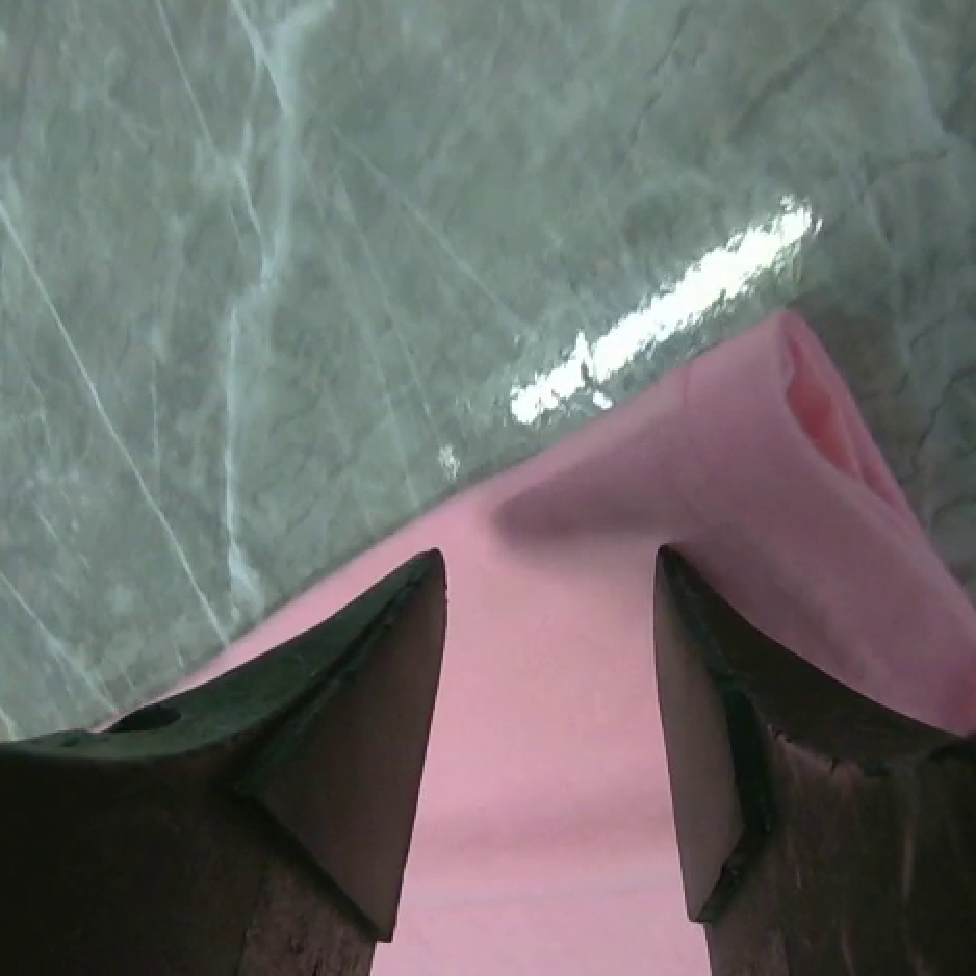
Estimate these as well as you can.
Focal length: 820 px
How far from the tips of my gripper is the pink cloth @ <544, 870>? Roughly 10.3 centimeters.
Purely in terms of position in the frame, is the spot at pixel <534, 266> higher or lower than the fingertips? Higher.
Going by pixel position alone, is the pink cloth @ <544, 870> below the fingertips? Yes.
